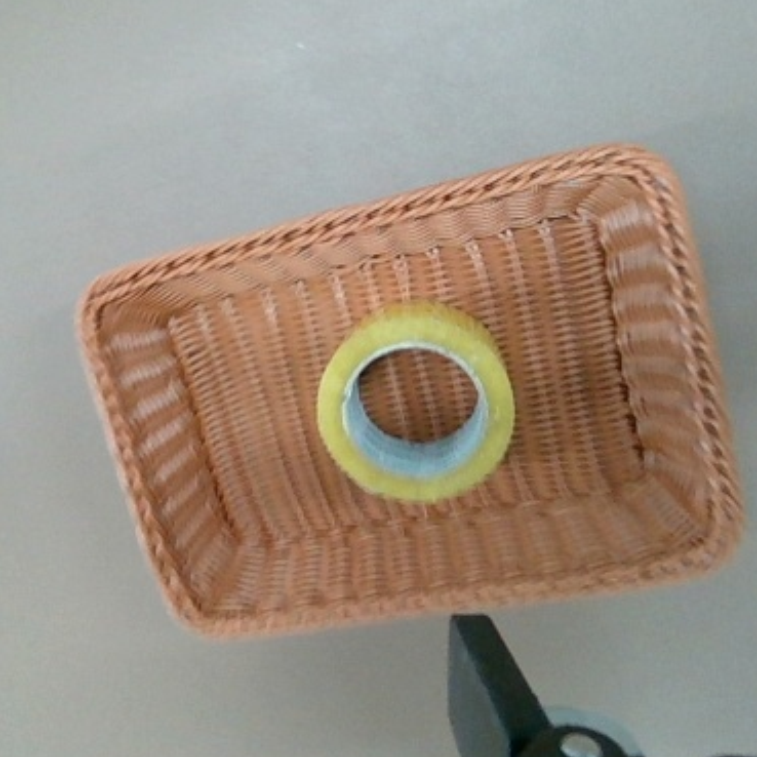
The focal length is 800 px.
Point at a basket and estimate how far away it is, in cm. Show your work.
Position in the image: (142, 427)
Edge pixels: (125, 490), (712, 343)
Apparent size = sqrt((712 - 125)^2 + (490 - 343)^2) = 605 px
Real size ≈ 34.4 cm
Depth = focal length * real size / apparent size = 800 * 34.4 / 605 = 45.5 cm
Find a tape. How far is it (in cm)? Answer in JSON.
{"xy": [419, 401], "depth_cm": 50.9}
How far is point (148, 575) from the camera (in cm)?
58.0
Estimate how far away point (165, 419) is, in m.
0.52
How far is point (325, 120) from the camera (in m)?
0.49
